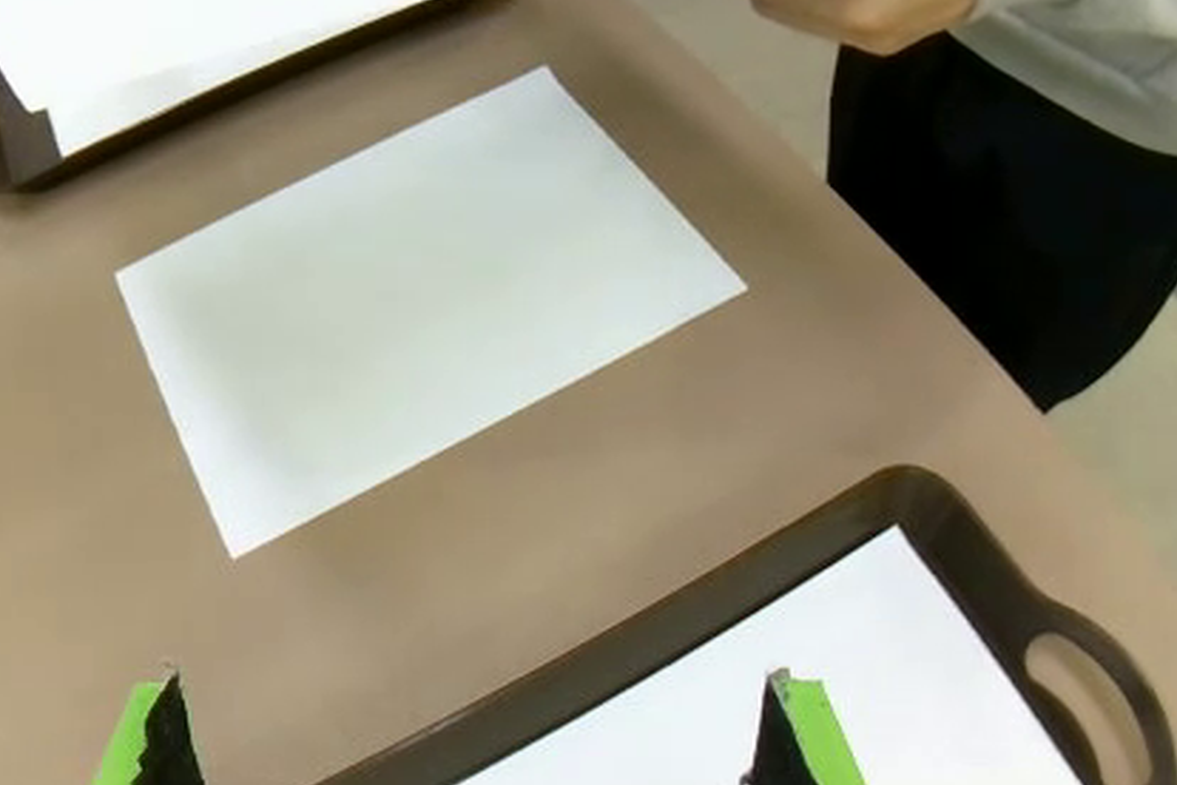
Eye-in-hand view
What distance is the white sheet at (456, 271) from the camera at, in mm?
Its depth is about 549 millimetres.
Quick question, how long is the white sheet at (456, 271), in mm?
My estimate is 294 millimetres.
